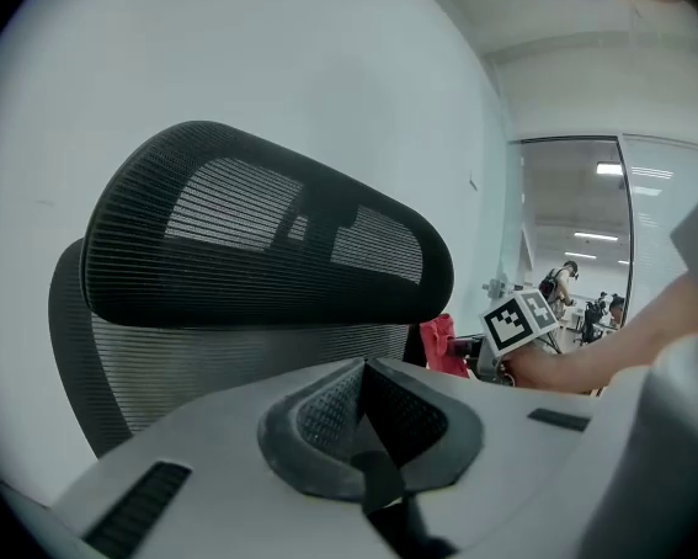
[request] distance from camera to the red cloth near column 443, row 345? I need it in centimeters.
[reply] 30 cm
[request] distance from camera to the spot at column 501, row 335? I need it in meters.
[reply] 0.19 m
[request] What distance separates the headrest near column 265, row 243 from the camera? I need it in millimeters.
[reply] 149 mm
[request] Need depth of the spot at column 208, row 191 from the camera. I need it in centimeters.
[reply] 11 cm
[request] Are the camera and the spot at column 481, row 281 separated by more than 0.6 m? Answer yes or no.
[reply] yes
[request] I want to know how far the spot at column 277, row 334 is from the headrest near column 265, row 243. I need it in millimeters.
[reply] 99 mm
